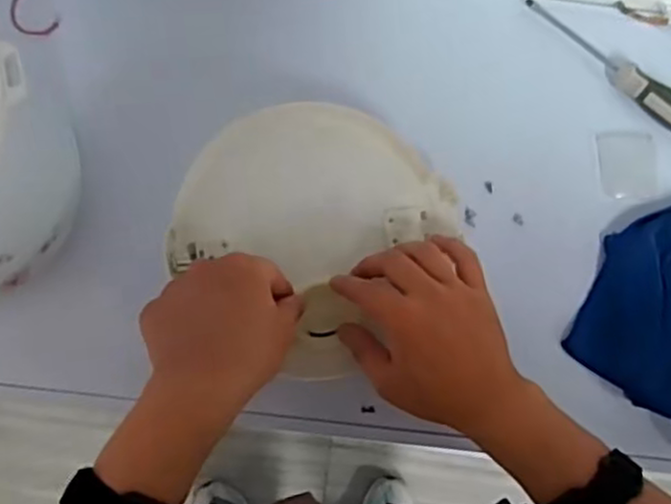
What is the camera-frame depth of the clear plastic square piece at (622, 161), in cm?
62.6
